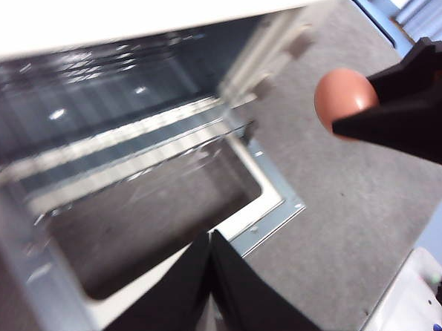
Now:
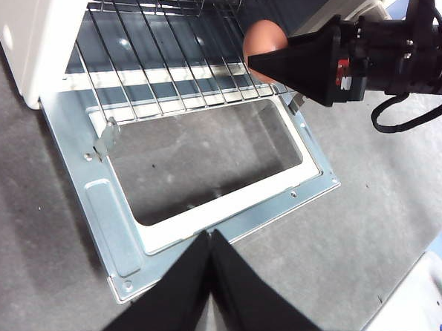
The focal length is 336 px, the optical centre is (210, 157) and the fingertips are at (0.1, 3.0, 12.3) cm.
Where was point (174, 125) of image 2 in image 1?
[127, 183]
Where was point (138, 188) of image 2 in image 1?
[93, 259]
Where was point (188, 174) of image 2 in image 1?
[146, 229]
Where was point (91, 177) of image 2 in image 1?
[32, 269]
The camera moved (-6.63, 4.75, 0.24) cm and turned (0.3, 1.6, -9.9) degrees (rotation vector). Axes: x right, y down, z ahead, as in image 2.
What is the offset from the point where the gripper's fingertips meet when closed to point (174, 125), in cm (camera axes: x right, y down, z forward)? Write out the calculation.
Match in image 1: (127, 183)
Lens distortion: small
With the camera's turn undone = (127, 183) rotated by (-0.3, -1.6, 9.9) degrees = (114, 169)
Shift in x = 114 - 174 = -60 px
Pixels from centre = 114 - 210 = -96 px
Depth = (focal length * move right - pixels from centre * move ahead) / shift = (336 * (-6.63) - (-96) * 0.24) / (-60) = (-2227.68 - (-23.04)) / (-60) = -2204.64 / (-60) = 36.7 cm
Right of the camera = (x - centre x) * depth / focal length = (174 - 210) * 36.7 / 336 = -3.9 cm
Down from the camera = (y - centre y) * depth / focal length = (125 - 157) * 36.7 / 336 = -3.5 cm
From the fingertips = (right, down, depth) - fingertips = (-3.9, -3.5, 36.7) - (0.1, 3.0, 12.3) = (-4.0, -6.5, 24.4) cm
Between the fingers? no
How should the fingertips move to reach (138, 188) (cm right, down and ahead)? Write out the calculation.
Match in image 1: (93, 259)
Lens distortion: small
With the camera's turn undone = (93, 259) rotated by (-0.3, -1.6, 9.9) degrees = (66, 239)
Shift in x = 66 - 138 = -72 px
Pixels from centre = 66 - 210 = -144 px
Depth = (focal length * move right - pixels from centre * move ahead) / shift = (336 * (-6.63) - (-144) * 0.24) / (-72) = (-2227.68 - (-34.56)) / (-72) = -2193.12 / (-72) = 30.5 cm
Right of the camera = (x - centre x) * depth / focal length = (138 - 210) * 30.5 / 336 = -6.5 cm
Down from the camera = (y - centre y) * depth / focal length = (188 - 157) * 30.5 / 336 = 2.8 cm
From the fingertips = (right, down, depth) - fingertips = (-6.5, 2.8, 30.5) - (0.1, 3.0, 12.3) = (-6.6, -0.2, 18.2) cm
Between the fingers? no
